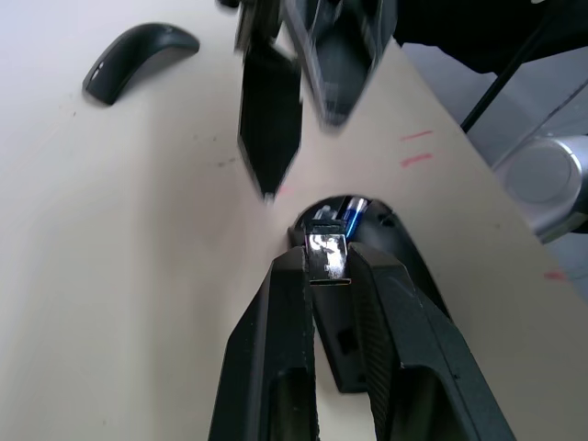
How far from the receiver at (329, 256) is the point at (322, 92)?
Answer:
4.3 cm.
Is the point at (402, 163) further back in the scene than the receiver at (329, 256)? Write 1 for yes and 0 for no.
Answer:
1
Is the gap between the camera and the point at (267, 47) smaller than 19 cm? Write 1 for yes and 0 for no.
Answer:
1
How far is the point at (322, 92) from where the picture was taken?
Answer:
8.4 cm.
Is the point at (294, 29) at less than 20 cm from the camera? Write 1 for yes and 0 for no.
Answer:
1
